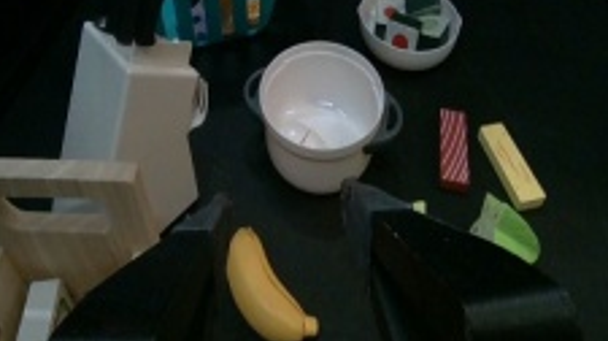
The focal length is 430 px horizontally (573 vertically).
Depth reading at the white pot located at [322, 106]? (in m) Use a full sentence.

Looking through the camera, the white pot located at [322, 106] is about 0.450 metres away.

Depth reading at the red striped block located at [455, 171]? (in m) Use a full sentence.

Looking through the camera, the red striped block located at [455, 171] is about 0.401 metres away.

Depth reading at the yellow block located at [509, 166]? (in m) Use a full sentence.

Looking through the camera, the yellow block located at [509, 166] is about 0.402 metres away.

I'm curious how wide the yellow block located at [509, 166] is. (in m) Use a full sentence.

The real width of the yellow block located at [509, 166] is roughly 0.028 metres.

Width of the white pot located at [322, 106] please. (in m) Use a full sentence.

The white pot located at [322, 106] has a width of 0.117 metres.

